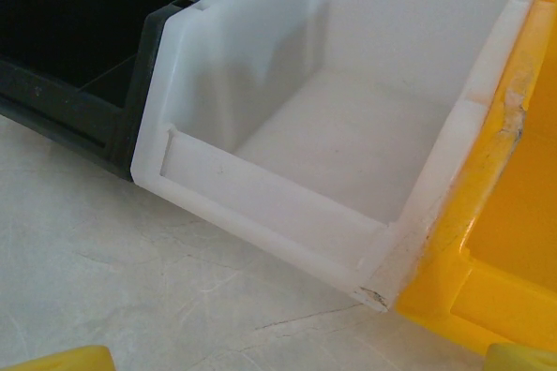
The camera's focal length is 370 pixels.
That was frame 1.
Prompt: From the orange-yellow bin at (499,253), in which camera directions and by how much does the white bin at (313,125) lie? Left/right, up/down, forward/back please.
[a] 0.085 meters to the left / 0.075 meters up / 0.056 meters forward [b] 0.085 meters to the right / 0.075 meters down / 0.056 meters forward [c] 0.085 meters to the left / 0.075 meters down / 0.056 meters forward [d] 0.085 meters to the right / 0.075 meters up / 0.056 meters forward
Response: [a]

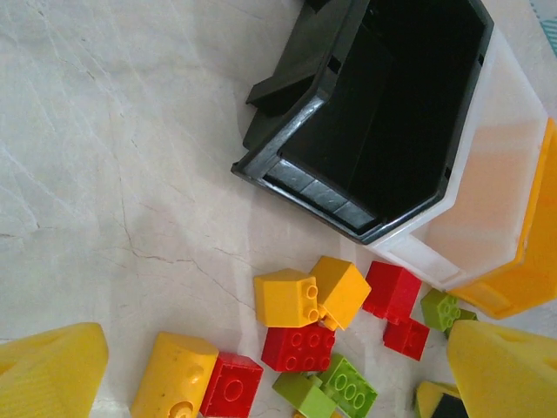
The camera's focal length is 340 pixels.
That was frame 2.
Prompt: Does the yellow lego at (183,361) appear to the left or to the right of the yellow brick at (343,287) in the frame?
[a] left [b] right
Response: [a]

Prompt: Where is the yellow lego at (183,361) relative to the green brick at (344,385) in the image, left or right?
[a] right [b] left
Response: [b]

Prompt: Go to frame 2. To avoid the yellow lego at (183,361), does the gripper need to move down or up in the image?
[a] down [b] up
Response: [b]

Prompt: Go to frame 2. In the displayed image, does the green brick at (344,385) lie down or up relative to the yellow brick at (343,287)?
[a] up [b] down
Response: [b]

